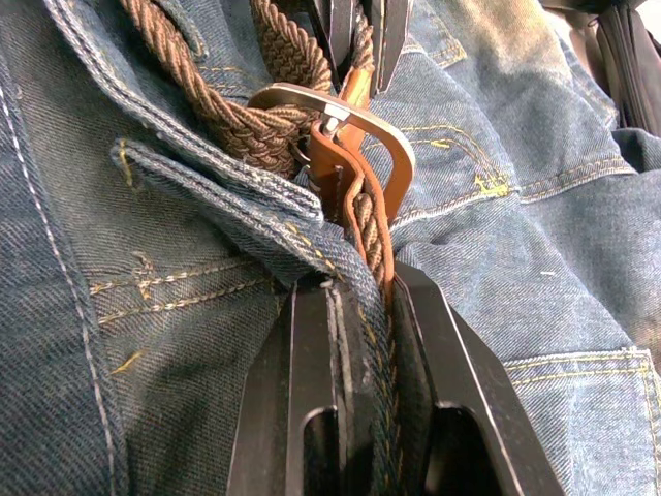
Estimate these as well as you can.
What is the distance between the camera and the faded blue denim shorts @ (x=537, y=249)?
0.181 metres
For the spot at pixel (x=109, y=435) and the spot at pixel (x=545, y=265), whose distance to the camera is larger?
the spot at pixel (x=545, y=265)
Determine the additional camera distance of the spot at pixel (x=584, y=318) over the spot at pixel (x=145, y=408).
0.080 metres
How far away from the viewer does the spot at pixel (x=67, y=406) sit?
0.079 metres
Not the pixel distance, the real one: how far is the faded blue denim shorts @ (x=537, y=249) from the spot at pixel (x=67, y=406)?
0.179 metres
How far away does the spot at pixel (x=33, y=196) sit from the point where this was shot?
0.094 metres
